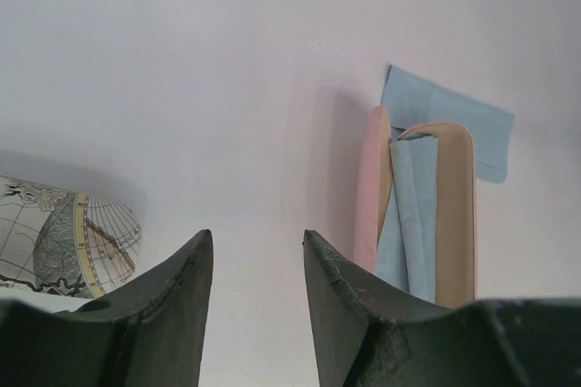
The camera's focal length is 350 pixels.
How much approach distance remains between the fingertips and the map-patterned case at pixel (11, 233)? Roughly 2.5 cm.
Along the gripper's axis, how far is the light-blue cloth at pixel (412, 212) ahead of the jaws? Roughly 8.2 cm.
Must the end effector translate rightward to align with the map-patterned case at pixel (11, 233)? Nope.
